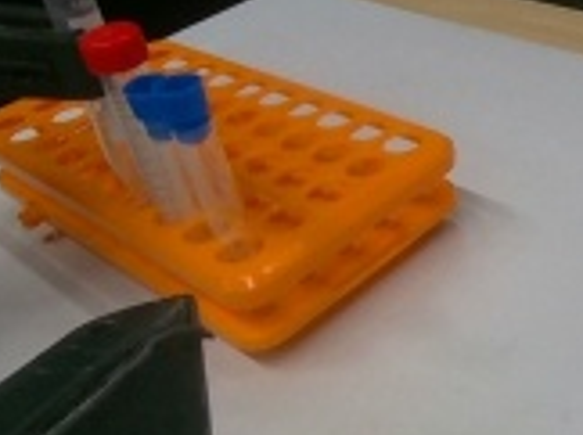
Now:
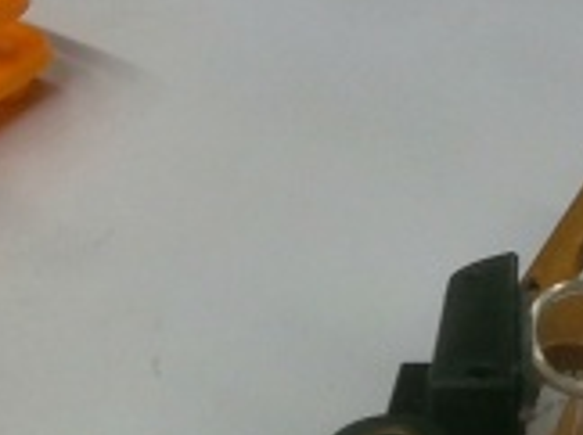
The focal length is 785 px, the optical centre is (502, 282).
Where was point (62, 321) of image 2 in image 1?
[490, 410]
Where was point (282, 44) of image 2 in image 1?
out of view
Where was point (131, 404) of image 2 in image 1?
out of view
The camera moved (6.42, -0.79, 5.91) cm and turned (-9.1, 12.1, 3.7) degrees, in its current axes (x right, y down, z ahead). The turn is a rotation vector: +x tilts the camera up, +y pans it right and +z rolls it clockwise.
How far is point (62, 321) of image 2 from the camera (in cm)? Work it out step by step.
Match in image 1: (490, 410)
Lens distortion: small
Corrected for the turn = (490, 410) rotated by (9.1, -12.1, -3.7) degrees = (327, 291)
Disparity in x = 327 - 62 = 265 px
Pixels from centre = 327 - 502 = -175 px
Depth = (focal length * move right - pixels from centre * move ahead) / disparity = (785 * 6.42 - (-175) * 5.91) / 265 = (5039.7 - (-1034.25)) / 265 = 6073.95 / 265 = 22.9 cm
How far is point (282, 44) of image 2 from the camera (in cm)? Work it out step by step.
Match in image 1: out of view, so can't triangulate
Estimated depth: about 31.5 cm
